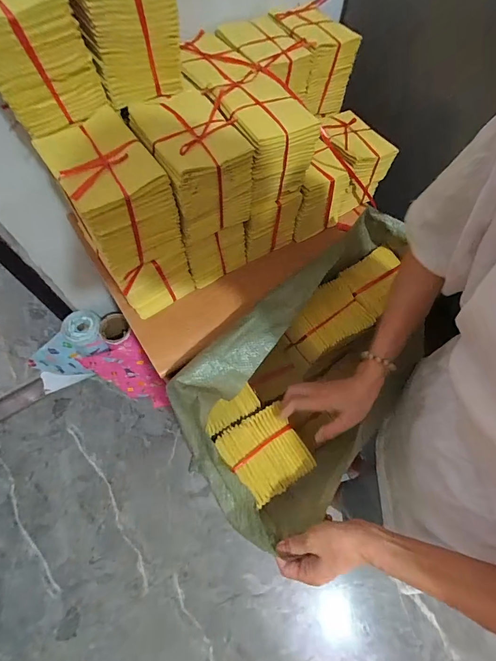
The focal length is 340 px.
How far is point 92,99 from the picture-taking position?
455 mm

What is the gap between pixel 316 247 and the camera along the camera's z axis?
71.7 cm

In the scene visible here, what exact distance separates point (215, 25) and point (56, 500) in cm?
143.0

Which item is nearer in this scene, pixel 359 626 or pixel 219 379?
pixel 219 379

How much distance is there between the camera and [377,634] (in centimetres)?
105.6

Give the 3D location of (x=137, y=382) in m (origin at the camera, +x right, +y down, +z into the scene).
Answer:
(-0.369, 0.170, 1.141)

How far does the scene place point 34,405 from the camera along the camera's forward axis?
134.3 cm

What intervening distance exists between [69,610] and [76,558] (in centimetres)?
13.0

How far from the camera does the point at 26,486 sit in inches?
48.45

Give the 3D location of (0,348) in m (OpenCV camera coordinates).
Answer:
(-1.026, 0.069, 1.417)

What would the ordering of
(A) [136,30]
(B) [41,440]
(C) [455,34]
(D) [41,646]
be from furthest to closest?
(B) [41,440] → (D) [41,646] → (C) [455,34] → (A) [136,30]

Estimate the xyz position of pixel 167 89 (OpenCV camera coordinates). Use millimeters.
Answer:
(-123, -370, 498)

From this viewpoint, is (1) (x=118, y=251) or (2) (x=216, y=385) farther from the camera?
(2) (x=216, y=385)

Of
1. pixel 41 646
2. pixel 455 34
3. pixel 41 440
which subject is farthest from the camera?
pixel 41 440

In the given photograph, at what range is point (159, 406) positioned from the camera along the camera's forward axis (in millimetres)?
1308

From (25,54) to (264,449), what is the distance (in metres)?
0.605

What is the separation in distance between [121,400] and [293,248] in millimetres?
979

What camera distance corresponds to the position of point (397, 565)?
35.7 cm

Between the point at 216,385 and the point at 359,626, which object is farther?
the point at 359,626

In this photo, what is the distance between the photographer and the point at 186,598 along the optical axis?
109.4cm

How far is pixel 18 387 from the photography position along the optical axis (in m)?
1.356

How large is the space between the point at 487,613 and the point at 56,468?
132.4cm

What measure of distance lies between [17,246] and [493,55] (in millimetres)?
1068
